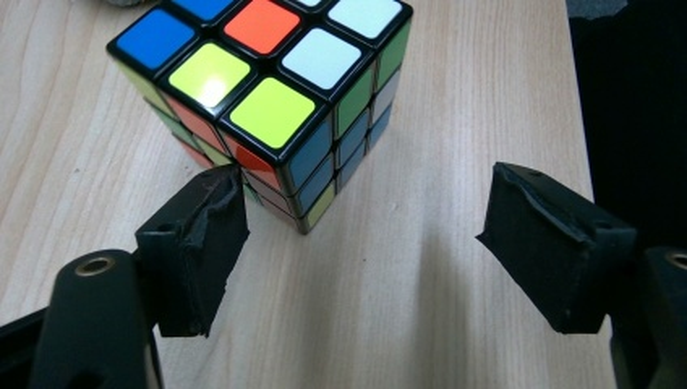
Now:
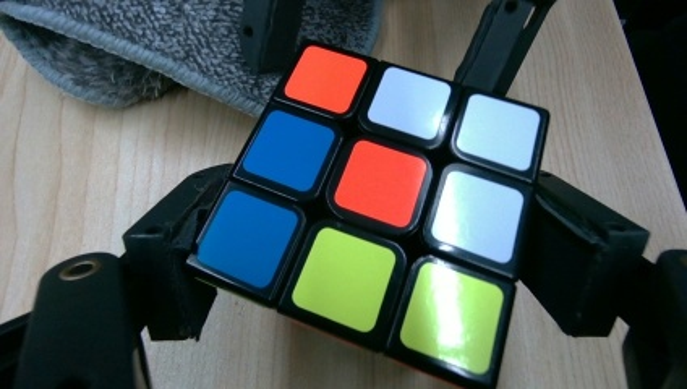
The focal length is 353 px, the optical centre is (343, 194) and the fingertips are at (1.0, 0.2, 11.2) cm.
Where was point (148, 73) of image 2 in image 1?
out of view
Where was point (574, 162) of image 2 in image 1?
[494, 90]
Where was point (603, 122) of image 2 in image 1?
[528, 60]
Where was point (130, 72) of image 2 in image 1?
out of view
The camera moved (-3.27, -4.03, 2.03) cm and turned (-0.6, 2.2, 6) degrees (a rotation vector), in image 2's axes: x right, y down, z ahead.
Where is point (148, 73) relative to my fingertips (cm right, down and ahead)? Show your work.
In image 1: out of view, so can't triangulate
Depth by eye: about 12.8 cm
Right of the camera = (x - centre x) * depth / focal length = (148 - 343) * 12.8 / 353 = -7.1 cm
Down from the camera = (y - centre y) * depth / focal length = (73 - 194) * 12.8 / 353 = -4.4 cm
From the fingertips = (right, down, depth) - fingertips = (-7.1, -4.4, 12.8) - (1.0, 0.2, 11.2) = (-8.1, -4.6, 1.6) cm
Between the fingers? no
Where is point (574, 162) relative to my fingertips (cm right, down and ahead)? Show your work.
In image 1: (494, 90)
Lens distortion: small
Corrected for the turn = (494, 90) rotated by (0.6, -2.2, -6) degrees = (467, 73)
Disparity in x = 467 - 574 = -107 px
Pixels from centre = 467 - 343 = 124 px
Depth = (focal length * move right - pixels from centre * move ahead) / disparity = (353 * (-3.27) - 124 * 2.03) / (-107) = (-1154.31 - 251.72) / (-107) = -1406.03 / (-107) = 13.1 cm
Right of the camera = (x - centre x) * depth / focal length = (574 - 343) * 13.1 / 353 = 8.6 cm
Down from the camera = (y - centre y) * depth / focal length = (162 - 194) * 13.1 / 353 = -1.2 cm
From the fingertips = (right, down, depth) - fingertips = (8.6, -1.2, 13.1) - (1.0, 0.2, 11.2) = (7.6, -1.4, 1.9) cm
Between the fingers? no
